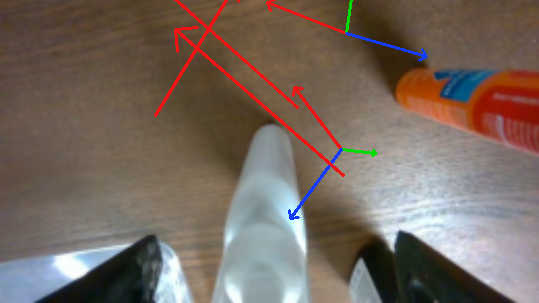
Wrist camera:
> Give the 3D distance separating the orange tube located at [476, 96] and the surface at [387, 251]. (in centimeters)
About 14.0 cm.
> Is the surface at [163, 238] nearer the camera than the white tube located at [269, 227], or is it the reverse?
Should be the white tube located at [269, 227].
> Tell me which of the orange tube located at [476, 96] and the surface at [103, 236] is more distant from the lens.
The surface at [103, 236] is the more distant one.
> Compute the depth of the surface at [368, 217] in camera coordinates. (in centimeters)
Approximately 20.6 cm.
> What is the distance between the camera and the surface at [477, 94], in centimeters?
About 10.7 cm from the camera.
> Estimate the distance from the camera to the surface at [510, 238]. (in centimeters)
I'd say 21.0 cm.
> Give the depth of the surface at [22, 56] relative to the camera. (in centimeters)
Approximately 17.6 cm.
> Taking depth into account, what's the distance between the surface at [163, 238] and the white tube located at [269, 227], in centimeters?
Just about 15.4 cm.
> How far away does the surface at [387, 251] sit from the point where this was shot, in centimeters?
It's 20.6 cm away.
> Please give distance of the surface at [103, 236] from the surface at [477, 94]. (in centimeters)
Roughly 25.7 cm in a straight line.
